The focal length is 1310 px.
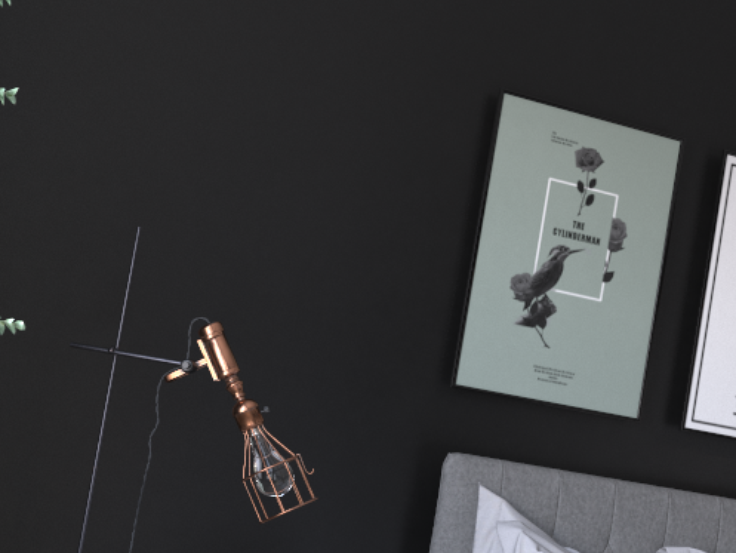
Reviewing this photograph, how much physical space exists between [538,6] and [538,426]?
5.00ft

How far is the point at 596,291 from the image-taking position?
15.9ft

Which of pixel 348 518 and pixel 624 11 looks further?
pixel 624 11

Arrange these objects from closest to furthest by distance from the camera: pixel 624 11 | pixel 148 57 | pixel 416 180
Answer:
pixel 148 57 → pixel 416 180 → pixel 624 11

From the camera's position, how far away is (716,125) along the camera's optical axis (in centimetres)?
514

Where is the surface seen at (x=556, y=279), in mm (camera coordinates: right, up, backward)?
(677, -12, -4792)

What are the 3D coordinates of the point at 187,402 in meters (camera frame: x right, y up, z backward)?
(-0.60, -0.42, -4.30)

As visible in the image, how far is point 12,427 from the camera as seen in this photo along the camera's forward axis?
160 inches

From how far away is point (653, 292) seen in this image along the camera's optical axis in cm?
495

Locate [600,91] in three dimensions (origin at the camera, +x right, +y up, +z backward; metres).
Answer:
(0.86, 0.68, -4.94)

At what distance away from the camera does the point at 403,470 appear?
459 centimetres

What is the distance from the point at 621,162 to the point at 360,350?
123 cm

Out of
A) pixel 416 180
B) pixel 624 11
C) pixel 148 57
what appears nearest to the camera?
pixel 148 57

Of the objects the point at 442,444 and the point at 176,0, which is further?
the point at 442,444

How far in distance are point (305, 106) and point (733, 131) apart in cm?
176

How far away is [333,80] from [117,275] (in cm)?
101

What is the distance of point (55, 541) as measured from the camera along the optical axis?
13.5 ft

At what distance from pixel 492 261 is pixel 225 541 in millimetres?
1356

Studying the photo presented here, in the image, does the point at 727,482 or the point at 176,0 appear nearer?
the point at 176,0

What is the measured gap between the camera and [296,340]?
175 inches

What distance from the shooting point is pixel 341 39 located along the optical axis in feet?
14.9

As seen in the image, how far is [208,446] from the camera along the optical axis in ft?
14.2

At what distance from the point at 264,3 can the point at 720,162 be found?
1901mm
